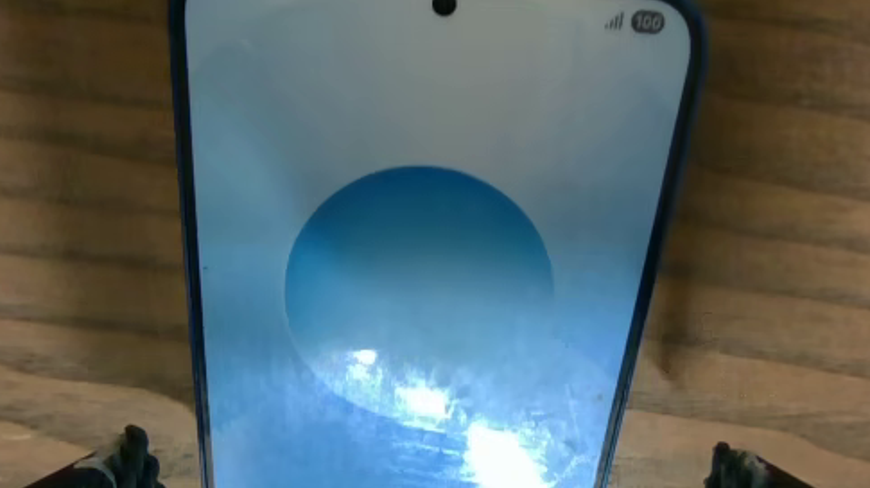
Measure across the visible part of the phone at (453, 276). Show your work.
Actual size: about 7.5 cm
Edges: (189, 276), (653, 276)
Size in pixels = 653 - 189 = 464 px
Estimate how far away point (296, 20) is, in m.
0.08
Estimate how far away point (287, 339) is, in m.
0.10
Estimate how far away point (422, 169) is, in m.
0.09
